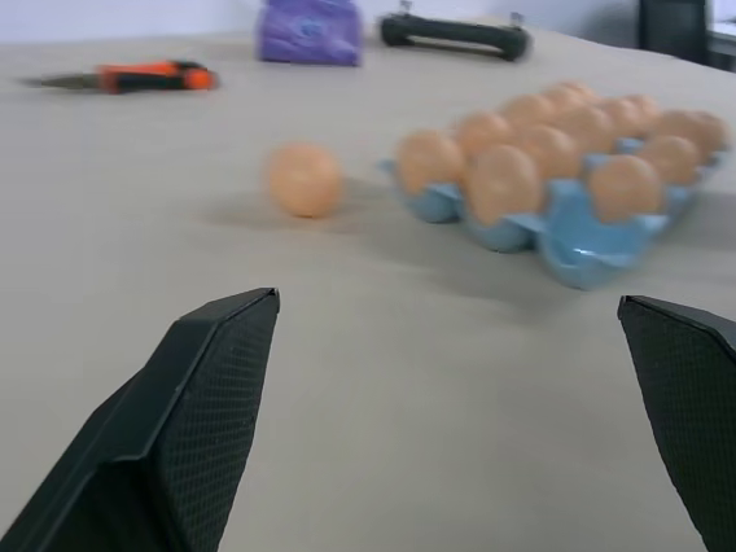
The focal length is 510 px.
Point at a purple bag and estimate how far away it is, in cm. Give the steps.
Position in the image: (309, 22)
Edges: (260, 21), (361, 26)
Span in pixels = √((361 − 260)² + (26 − 21)²) = 101 px
Real span ≈ 11.3 cm
Distance from the camera = focal length × real span ÷ span in pixels = 510 × 11.3 ÷ 101 = 57.1 cm
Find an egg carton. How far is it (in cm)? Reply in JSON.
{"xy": [583, 249], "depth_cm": 24.2}
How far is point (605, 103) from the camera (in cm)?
35.5
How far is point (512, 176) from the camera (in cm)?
25.9
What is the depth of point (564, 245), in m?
0.244
